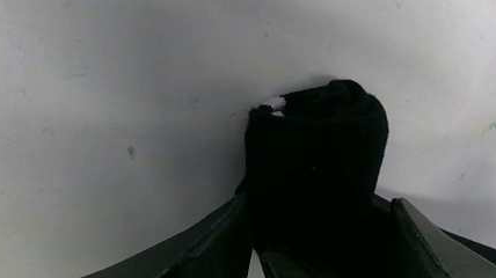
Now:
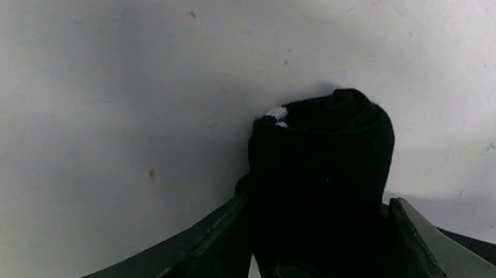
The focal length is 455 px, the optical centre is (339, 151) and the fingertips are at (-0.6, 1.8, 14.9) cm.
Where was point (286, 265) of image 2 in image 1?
[273, 252]
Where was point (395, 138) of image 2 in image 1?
[389, 129]
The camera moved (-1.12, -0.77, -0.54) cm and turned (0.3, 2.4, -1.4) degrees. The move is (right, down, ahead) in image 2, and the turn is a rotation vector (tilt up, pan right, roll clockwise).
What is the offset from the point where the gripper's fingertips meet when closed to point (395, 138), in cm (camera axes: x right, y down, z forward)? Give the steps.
Same point in image 1: (389, 129)
Lens distortion: small
Corrected for the turn = (389, 129) rotated by (-0.3, -2.4, 1.4) degrees = (370, 132)
Parallax in x = 370 - 395 = -25 px
Pixels from centre = 370 - 339 = 31 px
Depth = (focal length · move right - pixels from centre · move ahead) / parallax = (455 · (-1.12) - 31 · (-0.54)) / (-25) = (-509.6 - (-16.74)) / (-25) = -492.86 / (-25) = 19.7 cm
Right of the camera = (x - centre x) · depth / focal length = (395 - 339) · 19.7 / 455 = 2.4 cm
Down from the camera = (y - centre y) · depth / focal length = (138 - 151) · 19.7 / 455 = -0.6 cm
Offset = (right, down, depth) - fingertips = (2.4, -0.6, 19.7) - (-0.6, 1.8, 14.9) = (3.0, -2.4, 4.8) cm
Is that point where the fingertips would close? no
